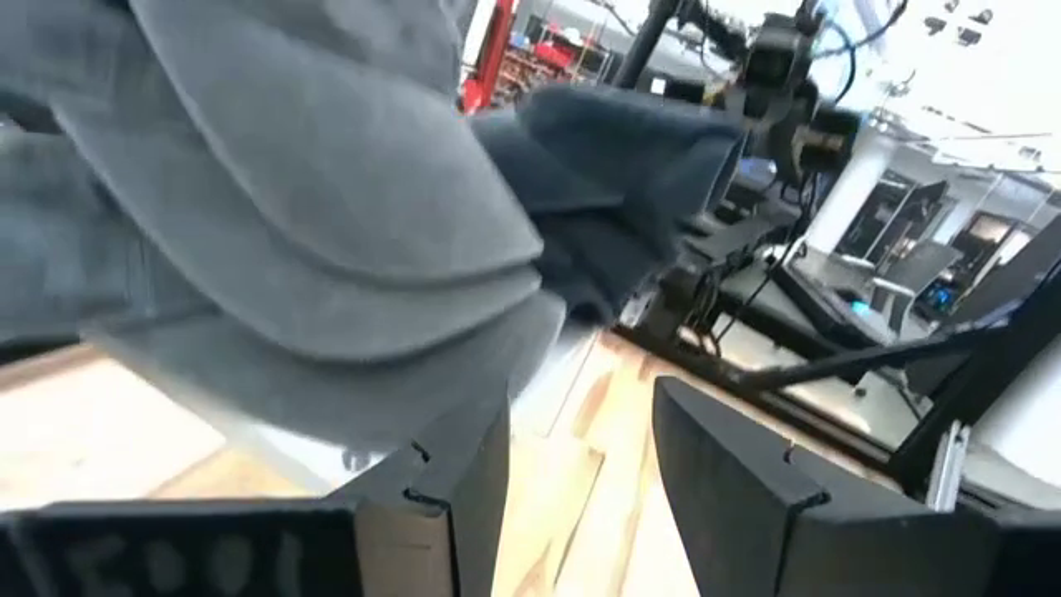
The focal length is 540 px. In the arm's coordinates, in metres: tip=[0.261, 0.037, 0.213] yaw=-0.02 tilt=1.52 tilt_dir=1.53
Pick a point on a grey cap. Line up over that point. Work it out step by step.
Grey cap: at (332, 216)
Going straight down, the gripper lands: below the picture
Gap right in the picture ≈ -0.079 m
Gap up in the picture ≈ 0.081 m
Picture right, in the arm's axes = (cos(yaw), sin(yaw)) = (cos(-0.02), sin(-0.02)) = (1.000, -0.020)
Picture up, in the arm's axes = (-sin(yaw), cos(yaw)) = (0.020, 1.000)
Move = gap right × picture right + gap up × picture up = -0.079 × (1.000, -0.020) + 0.081 × (0.020, 1.000) = (-0.077, 0.083) m
Target = tip + move = (0.261, 0.037) + (-0.077, 0.083) = (0.184, 0.120) m
Length of the move = √((-0.077)² + 0.083²) = 0.113 m
Lined up to begin with (within 0.02 m)? 0.113 ≥ 0.02, so no
